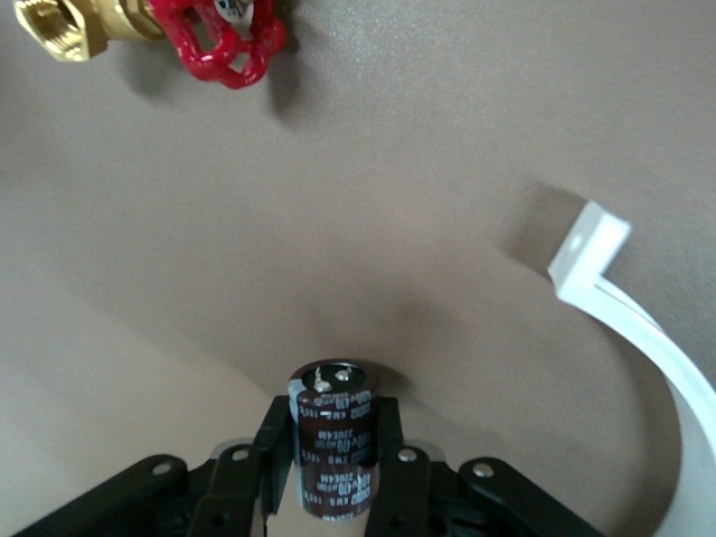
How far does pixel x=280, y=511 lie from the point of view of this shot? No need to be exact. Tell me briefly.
Roughly 196 mm from the viewpoint.
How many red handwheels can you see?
There is one red handwheel.
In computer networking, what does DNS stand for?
Domain Name System
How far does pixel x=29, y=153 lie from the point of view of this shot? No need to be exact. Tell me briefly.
182 mm or so.
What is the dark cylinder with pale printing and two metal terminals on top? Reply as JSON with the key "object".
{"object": "capacitor"}
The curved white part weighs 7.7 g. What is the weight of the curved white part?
The curved white part weighs 7.7 g.
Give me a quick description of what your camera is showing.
A dark cylindrical capacitor sits between your black gripper fingers above a plain greyish surface, with a brass valve with a red handle at the top left and a curved white part on the right.
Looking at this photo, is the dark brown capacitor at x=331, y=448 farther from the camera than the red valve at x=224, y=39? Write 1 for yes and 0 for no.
1
